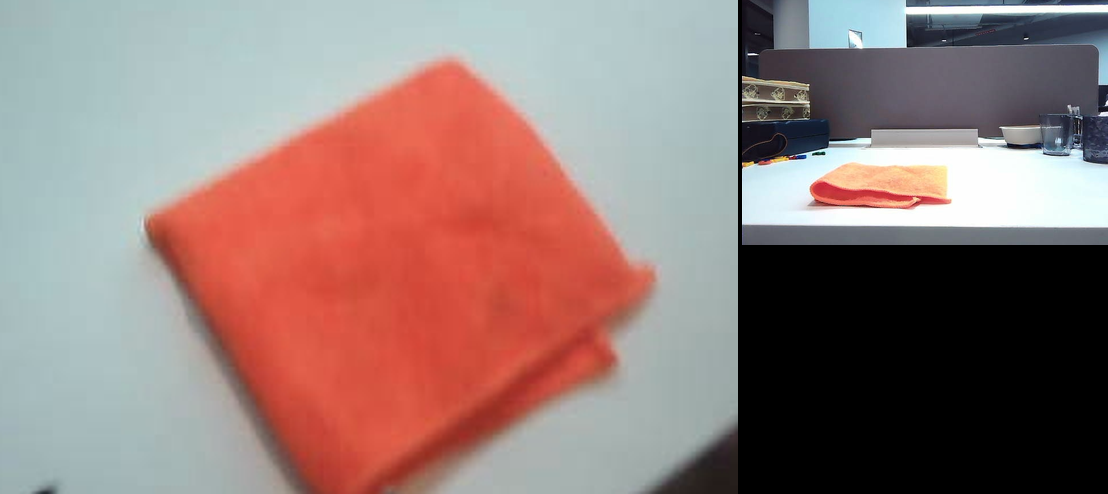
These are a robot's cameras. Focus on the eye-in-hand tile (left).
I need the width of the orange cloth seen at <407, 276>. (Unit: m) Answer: 0.157 m.
